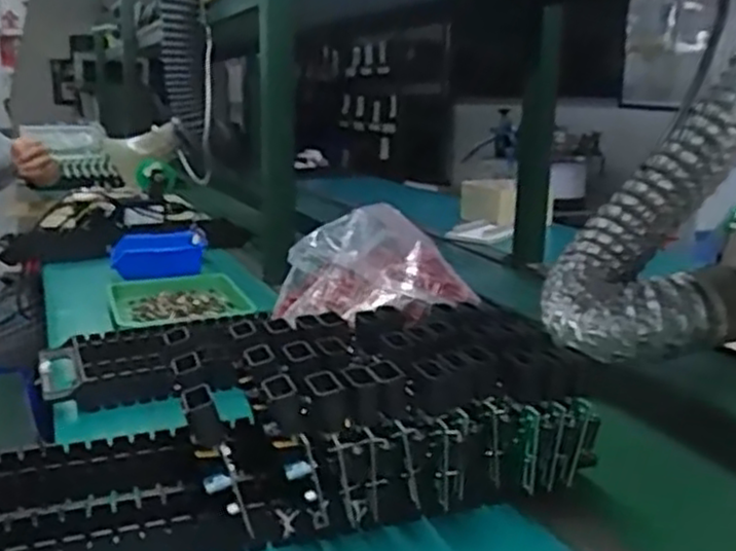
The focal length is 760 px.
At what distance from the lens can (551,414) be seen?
51.1cm

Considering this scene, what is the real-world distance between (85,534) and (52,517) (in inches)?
1.44

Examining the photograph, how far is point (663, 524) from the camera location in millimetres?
560

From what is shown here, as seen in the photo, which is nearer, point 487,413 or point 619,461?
point 487,413

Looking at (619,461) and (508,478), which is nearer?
(508,478)

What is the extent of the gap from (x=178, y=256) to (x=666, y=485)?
2.427 feet

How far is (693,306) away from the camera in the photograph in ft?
2.261

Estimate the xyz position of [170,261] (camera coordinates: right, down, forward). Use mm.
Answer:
(-281, -20, 1085)

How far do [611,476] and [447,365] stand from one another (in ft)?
0.601

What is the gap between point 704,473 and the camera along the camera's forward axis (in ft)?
2.010

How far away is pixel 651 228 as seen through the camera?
2.662 ft

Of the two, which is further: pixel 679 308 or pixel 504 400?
pixel 679 308

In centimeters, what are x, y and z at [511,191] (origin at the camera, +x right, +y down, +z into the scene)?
(28.5, -16.6, 151.7)

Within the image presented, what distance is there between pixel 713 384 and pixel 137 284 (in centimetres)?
72.7

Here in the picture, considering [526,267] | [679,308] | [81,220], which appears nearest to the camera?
[679,308]

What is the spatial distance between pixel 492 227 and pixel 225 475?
3.888 feet

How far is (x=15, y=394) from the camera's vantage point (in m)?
1.611

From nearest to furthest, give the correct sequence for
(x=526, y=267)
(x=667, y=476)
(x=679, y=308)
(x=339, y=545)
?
1. (x=339, y=545)
2. (x=667, y=476)
3. (x=679, y=308)
4. (x=526, y=267)

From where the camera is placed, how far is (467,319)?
23.98 inches

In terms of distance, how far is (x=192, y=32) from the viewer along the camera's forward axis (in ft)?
4.989

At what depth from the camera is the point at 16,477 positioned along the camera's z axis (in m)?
0.528

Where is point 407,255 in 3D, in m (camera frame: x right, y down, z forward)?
(0.044, -0.022, 0.851)

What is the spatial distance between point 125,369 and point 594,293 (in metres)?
0.454
